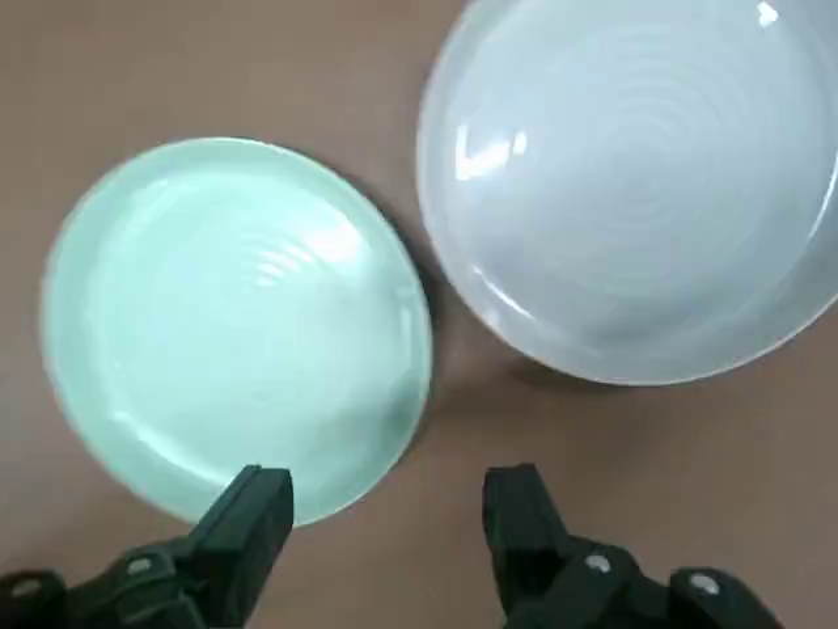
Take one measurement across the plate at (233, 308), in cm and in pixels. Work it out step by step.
True size ≈ 18.5 cm
Opposite edges: (42, 325), (429, 335)
Size in pixels = √((429 − 42)² + (335 − 325)²) = 387 px
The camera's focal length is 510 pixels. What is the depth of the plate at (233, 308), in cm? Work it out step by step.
Depth = focal length × true size / size in pixels = 510 × 18.5 / 387 = 24.4 cm
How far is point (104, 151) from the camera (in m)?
0.243
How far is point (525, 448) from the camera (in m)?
0.246
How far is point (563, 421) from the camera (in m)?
0.242
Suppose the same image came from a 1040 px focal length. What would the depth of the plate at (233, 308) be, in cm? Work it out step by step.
Depth = focal length × true size / size in pixels = 1040 × 18.5 / 387 = 49.7 cm
